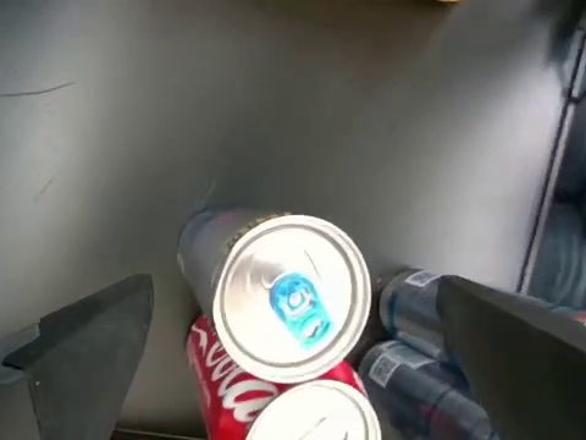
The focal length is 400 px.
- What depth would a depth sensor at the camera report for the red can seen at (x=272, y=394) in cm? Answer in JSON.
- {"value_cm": 13.3}
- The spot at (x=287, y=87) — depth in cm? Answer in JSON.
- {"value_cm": 25.6}
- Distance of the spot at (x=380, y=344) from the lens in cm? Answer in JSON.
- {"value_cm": 28.0}
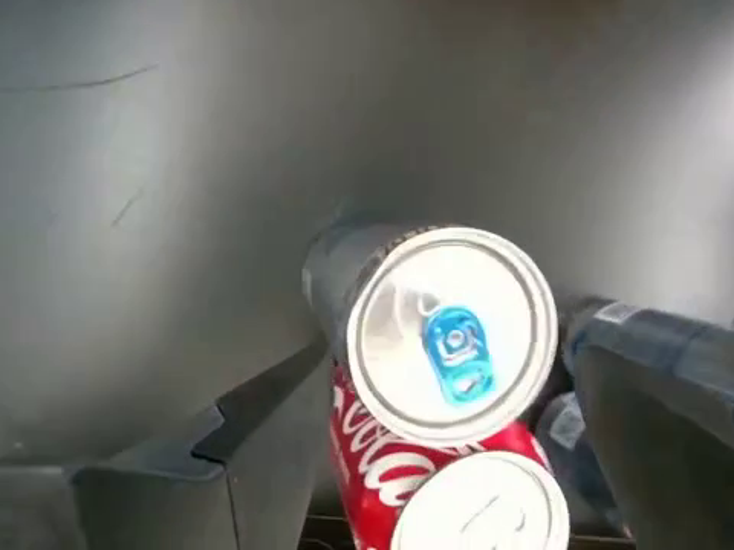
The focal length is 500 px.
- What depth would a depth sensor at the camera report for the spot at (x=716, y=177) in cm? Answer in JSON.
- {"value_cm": 28.1}
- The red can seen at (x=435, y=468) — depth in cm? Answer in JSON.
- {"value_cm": 12.9}
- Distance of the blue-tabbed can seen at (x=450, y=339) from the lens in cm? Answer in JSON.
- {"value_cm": 11.4}
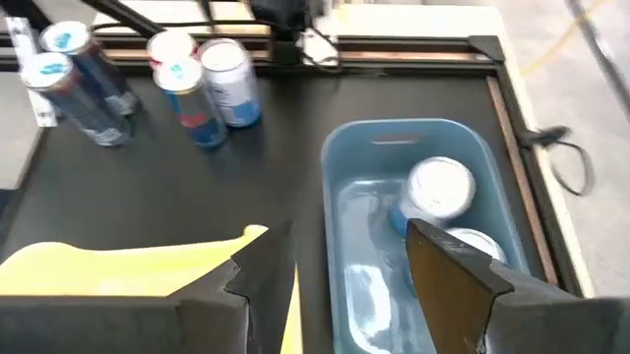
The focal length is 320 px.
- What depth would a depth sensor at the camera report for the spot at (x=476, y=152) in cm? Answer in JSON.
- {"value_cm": 36.5}
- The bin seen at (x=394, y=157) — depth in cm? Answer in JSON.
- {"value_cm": 43.0}
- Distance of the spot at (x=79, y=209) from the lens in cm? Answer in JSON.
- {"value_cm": 43.8}
